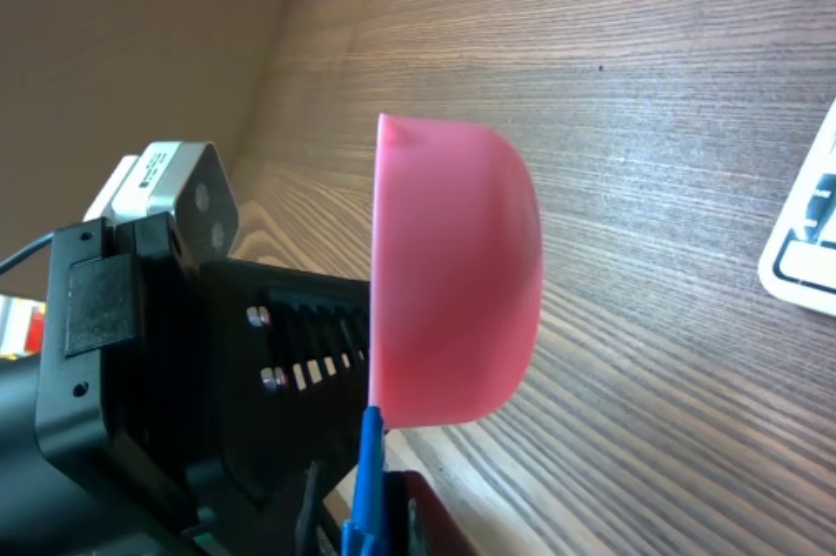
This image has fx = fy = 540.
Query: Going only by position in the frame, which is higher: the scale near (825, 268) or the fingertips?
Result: The scale near (825, 268).
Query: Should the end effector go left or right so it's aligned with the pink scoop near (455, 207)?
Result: Right.
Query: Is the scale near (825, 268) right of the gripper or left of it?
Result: Right.
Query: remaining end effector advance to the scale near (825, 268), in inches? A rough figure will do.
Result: 4 inches.
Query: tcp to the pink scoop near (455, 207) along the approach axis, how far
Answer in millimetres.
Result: 33 millimetres.
